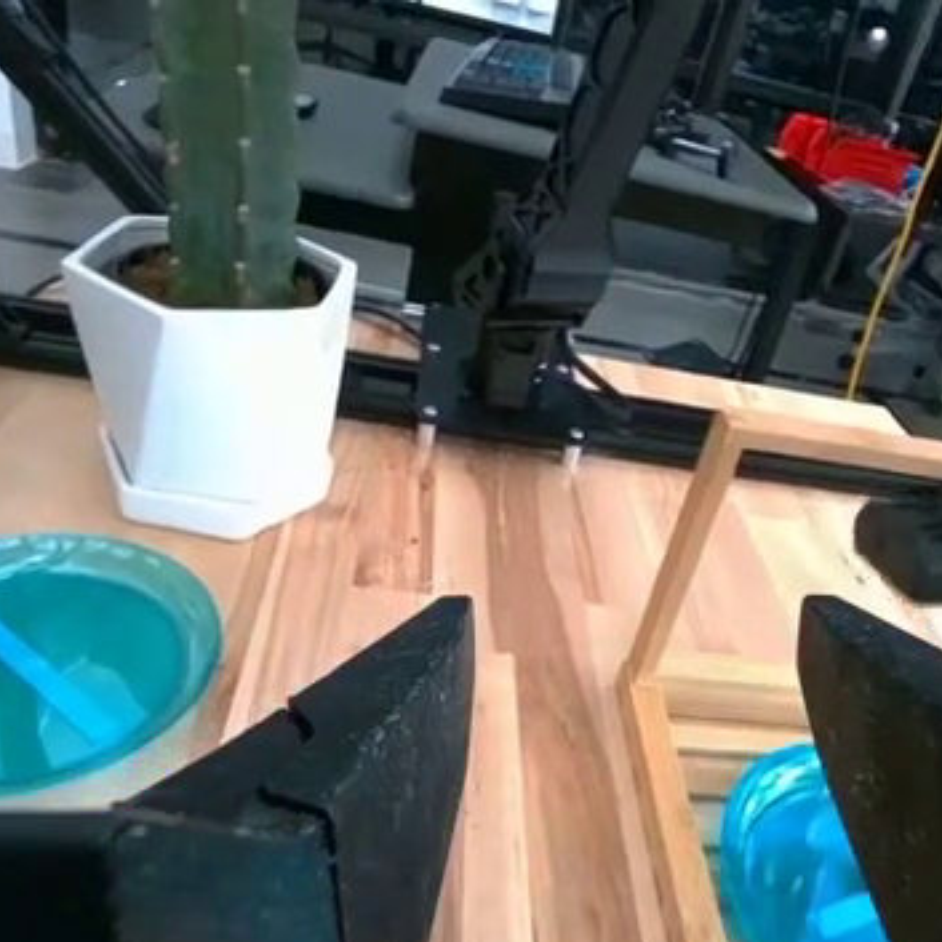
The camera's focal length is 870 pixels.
Distance of the teal plate near (1, 668) from the lens, in cm?
Answer: 37.2
Alignment to the teal plate near (1, 668), two components please: lateral and vertical. Report lengths in cm.
Answer: left by 25.5 / down by 15.0
what's the in-plane offset to the cactus near (225, 38) from the tool tip's line
Report lengths in cm.
Answer: left by 15.9 / up by 10.4
How far must the jaws travel forward to reach the level of the cactus near (225, 38), in cm?
Answer: 32.3
